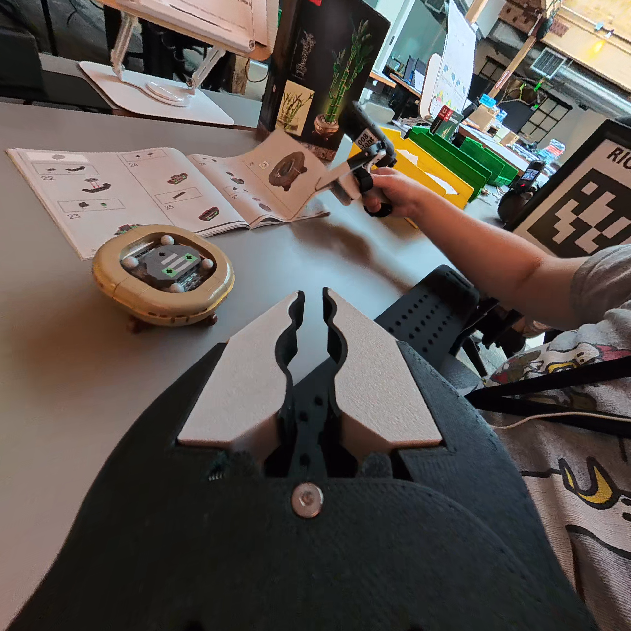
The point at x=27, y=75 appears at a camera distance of 0.352 meters.
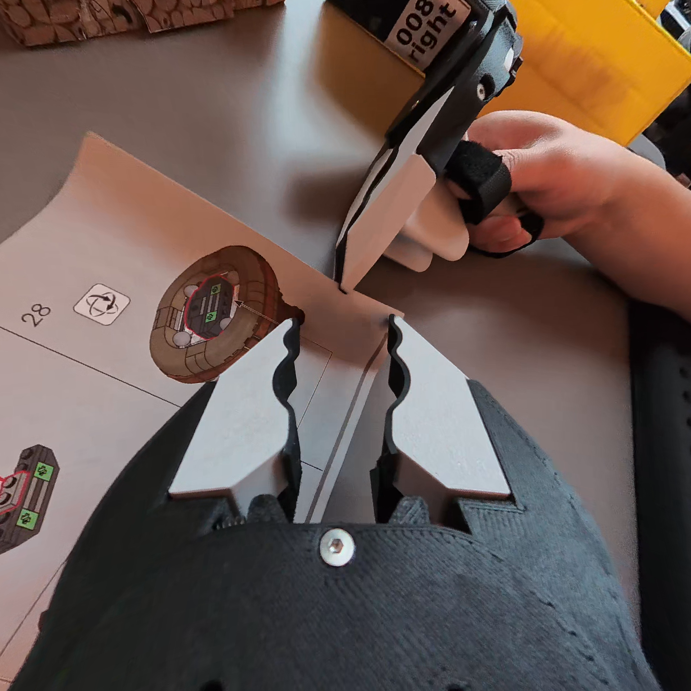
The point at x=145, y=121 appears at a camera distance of 0.163 meters.
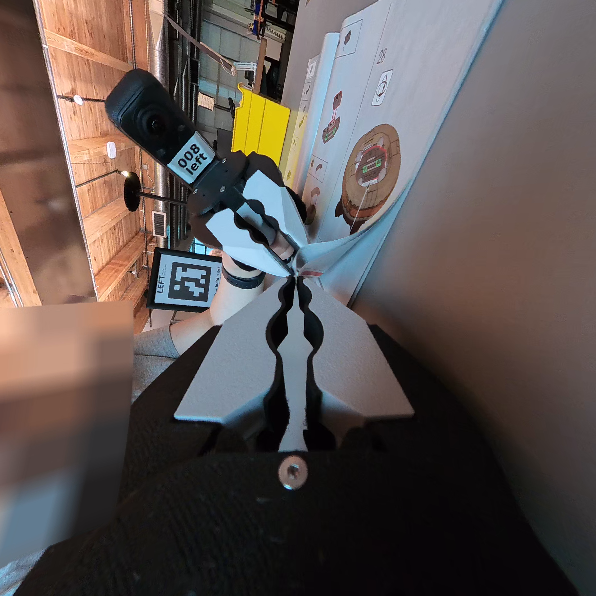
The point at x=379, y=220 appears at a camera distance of 0.129 meters.
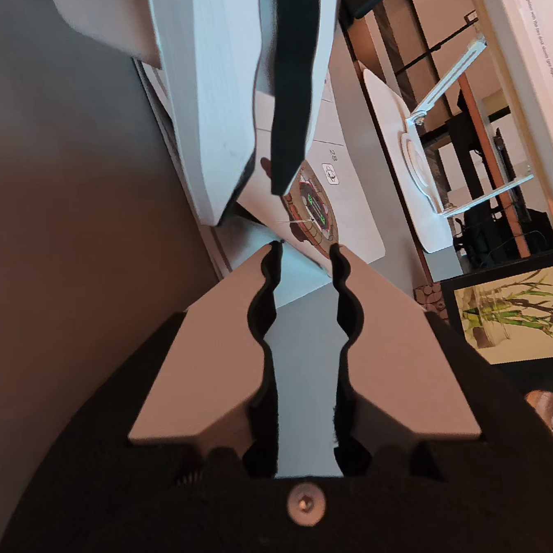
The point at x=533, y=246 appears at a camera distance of 1.221 meters.
